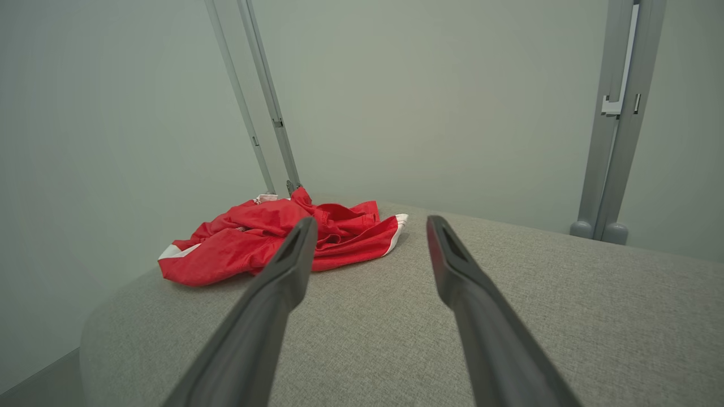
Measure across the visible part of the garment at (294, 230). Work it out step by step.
Real span ≈ 35.5 cm
Opposite edges: (168, 246), (407, 217)
Span in pixels = √((407 − 168)² + (246 − 217)²) = 241 px
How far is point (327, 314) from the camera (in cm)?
28.1
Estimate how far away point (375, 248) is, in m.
0.349
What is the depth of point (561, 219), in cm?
58.4
